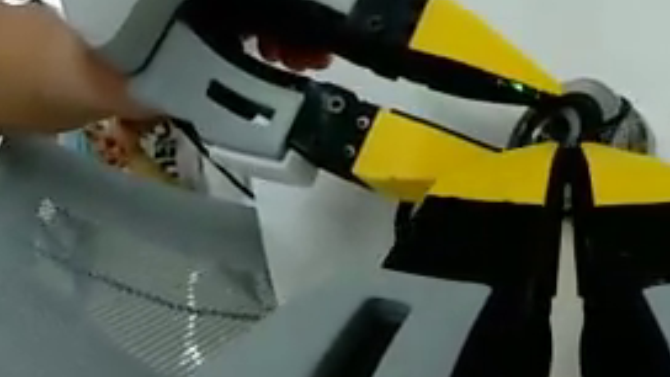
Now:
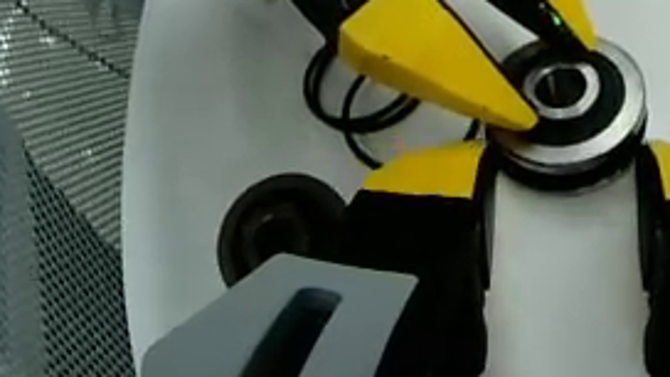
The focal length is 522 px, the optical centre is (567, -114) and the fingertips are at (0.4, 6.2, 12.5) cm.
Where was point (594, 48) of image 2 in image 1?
[564, 91]
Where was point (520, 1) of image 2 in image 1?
[489, 87]
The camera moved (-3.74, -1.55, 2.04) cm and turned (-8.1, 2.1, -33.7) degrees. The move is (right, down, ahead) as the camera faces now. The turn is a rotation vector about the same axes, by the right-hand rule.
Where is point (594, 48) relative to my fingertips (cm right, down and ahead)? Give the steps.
Match in image 1: (564, 91)
Lens distortion: small
With the camera's turn undone = (564, 91) rotated by (8.1, -2.1, 33.7) degrees = (458, -25)
Shift in x = 458 - 594 = -136 px
Pixels from centre = 458 - 567 = -109 px
Depth = (focal length · move right - pixels from centre · move ahead) / shift = (522 · (-3.74) - (-109) · 2.04) / (-136) = (-1952.28 - (-222.36)) / (-136) = -1729.92 / (-136) = 12.7 cm
Right of the camera ≈ 0.7 cm
Down from the camera ≈ 4.1 cm
From the fingertips = (right, down, depth) - fingertips = (0.7, 4.1, 12.7) - (0.4, 6.2, 12.5) = (0.3, -2.1, 0.2) cm
Is that point where the fingertips would close? no
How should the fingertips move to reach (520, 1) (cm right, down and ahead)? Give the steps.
Match in image 1: (489, 87)
Lens distortion: small
With the camera's turn undone = (489, 87) rotated by (8.1, -2.1, 33.7) degrees = (398, -68)
Shift in x = 398 - 520 = -122 px
Pixels from centre = 398 - 567 = -169 px
Depth = (focal length · move right - pixels from centre · move ahead) / shift = (522 · (-3.74) - (-169) · 2.04) / (-122) = (-1952.28 - (-344.76)) / (-122) = -1607.52 / (-122) = 13.2 cm
Right of the camera = (x - centre x) · depth / focal length = (520 - 567) · 13.2 / 522 = -1.2 cm
Down from the camera = (y - centre y) · depth / focal length = (1 - (-114)) · 13.2 / 522 = 2.9 cm
From the fingertips = (right, down, depth) - fingertips = (-1.2, 2.9, 13.2) - (0.4, 6.2, 12.5) = (-1.6, -3.3, 0.7) cm
Is that point where the fingertips would close? no
